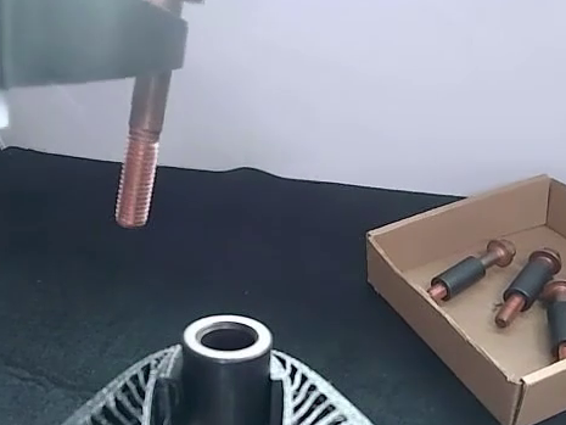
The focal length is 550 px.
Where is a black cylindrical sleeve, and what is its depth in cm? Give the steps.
Location: (227, 414)
Edge pixels: (178, 402), (269, 409)
Apparent size = sqrt((269 - 178)^2 + (409 - 402)^2) = 91 px
Actual size ≈ 2.1 cm
Depth = focal length * actual size / apparent size = 550 * 2.1 / 91 = 12.7 cm
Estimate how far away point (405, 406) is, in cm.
31.4
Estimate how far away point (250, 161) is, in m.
0.560
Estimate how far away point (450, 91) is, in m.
0.431
